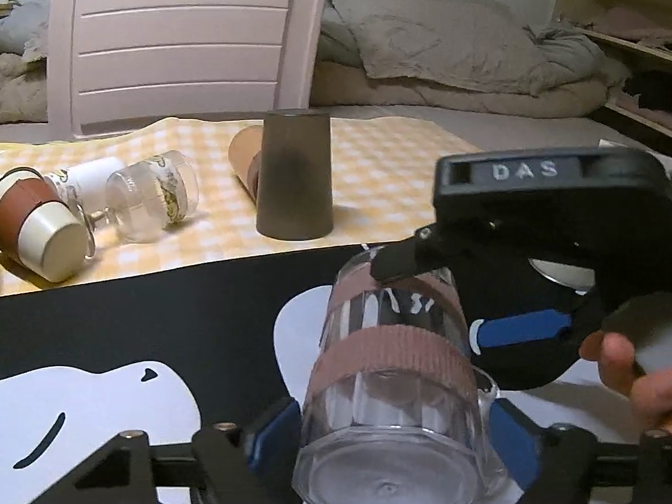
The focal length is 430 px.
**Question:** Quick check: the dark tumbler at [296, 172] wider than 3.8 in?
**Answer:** Nope

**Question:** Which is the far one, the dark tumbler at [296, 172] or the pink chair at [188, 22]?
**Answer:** The pink chair

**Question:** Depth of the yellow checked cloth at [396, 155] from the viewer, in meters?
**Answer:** 0.626 m

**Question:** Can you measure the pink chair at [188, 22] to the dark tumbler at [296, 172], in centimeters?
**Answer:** 51.0 cm

